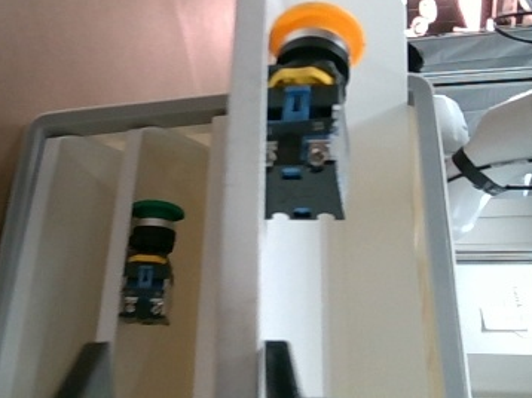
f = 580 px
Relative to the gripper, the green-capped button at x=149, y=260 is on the left.
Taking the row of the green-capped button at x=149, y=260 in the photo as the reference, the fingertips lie below it.
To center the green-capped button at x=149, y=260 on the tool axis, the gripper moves 3.7 cm left and 2.1 cm down.
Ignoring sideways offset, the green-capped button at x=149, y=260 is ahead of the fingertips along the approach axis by 19.4 cm.
